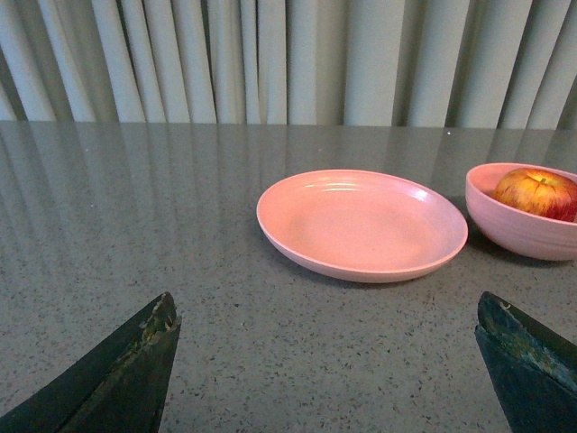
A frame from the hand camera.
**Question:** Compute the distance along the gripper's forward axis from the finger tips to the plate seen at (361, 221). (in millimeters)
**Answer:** 240mm

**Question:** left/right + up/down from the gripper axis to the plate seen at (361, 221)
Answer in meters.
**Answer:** 0.066m right and 0.114m down

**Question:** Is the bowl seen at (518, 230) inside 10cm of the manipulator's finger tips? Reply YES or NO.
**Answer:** NO

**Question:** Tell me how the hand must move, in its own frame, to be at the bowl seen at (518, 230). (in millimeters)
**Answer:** 179mm right, 82mm down and 170mm forward

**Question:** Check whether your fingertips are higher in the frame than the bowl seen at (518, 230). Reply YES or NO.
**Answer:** NO

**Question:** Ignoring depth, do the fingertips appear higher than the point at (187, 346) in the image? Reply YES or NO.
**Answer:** YES

